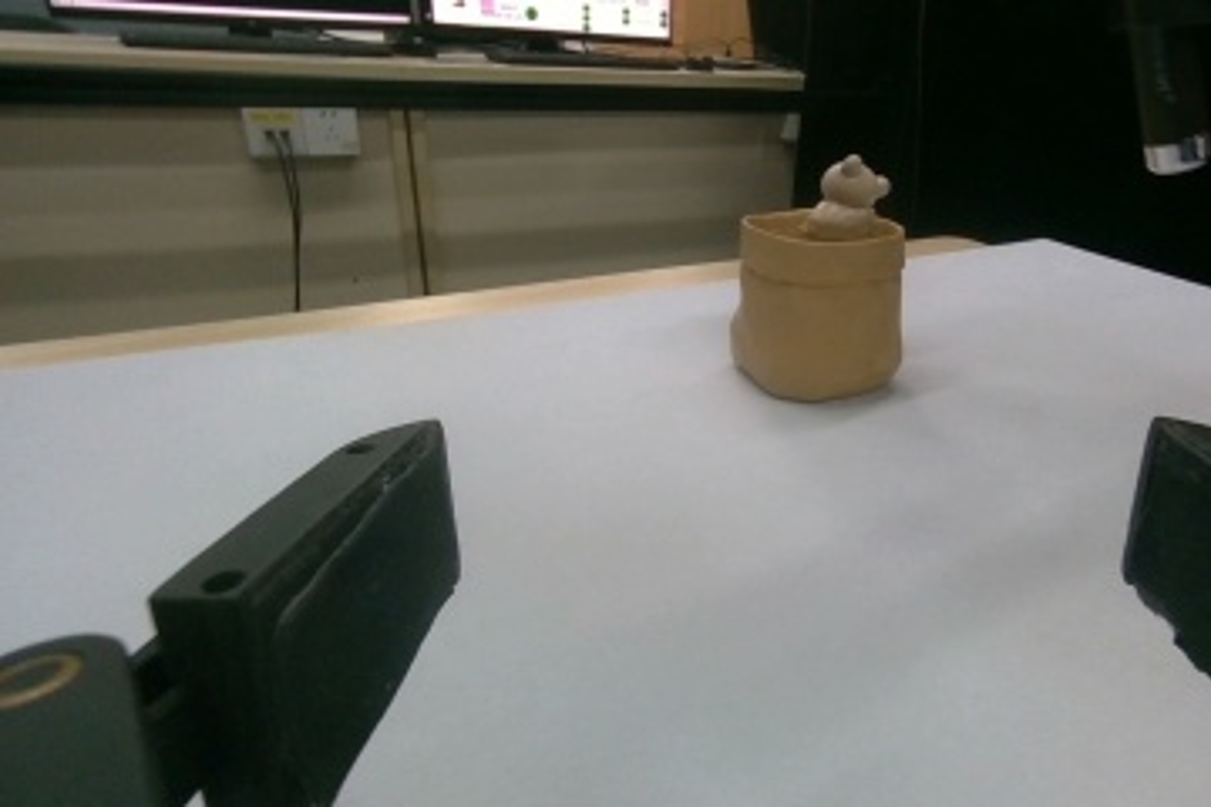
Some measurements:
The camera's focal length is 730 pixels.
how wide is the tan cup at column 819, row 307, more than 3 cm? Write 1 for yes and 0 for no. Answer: 1
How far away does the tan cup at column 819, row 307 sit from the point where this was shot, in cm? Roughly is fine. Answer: 32 cm
